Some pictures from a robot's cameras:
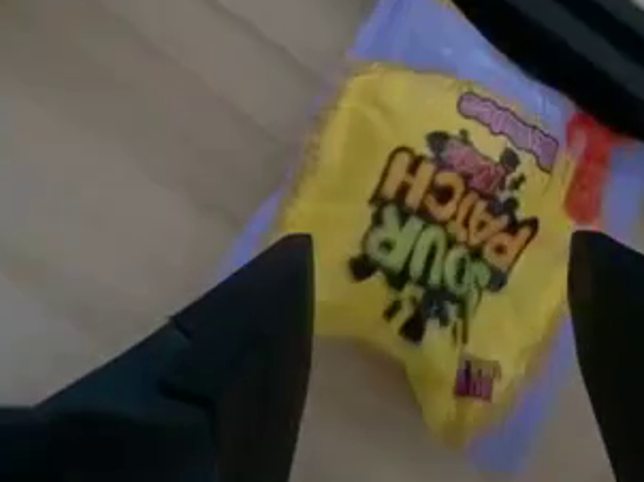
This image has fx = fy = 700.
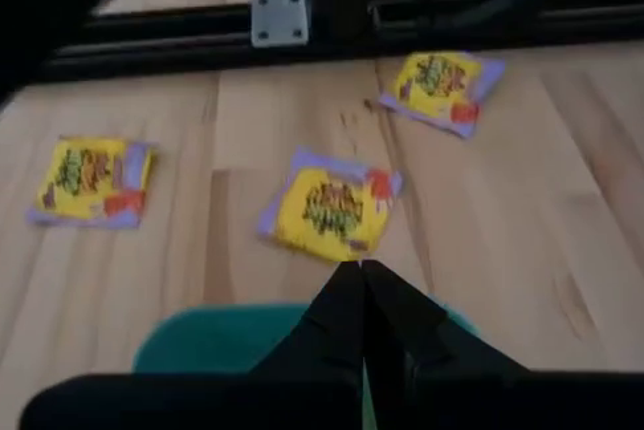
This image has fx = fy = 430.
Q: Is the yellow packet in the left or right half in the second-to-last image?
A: Right
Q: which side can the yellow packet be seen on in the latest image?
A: Left
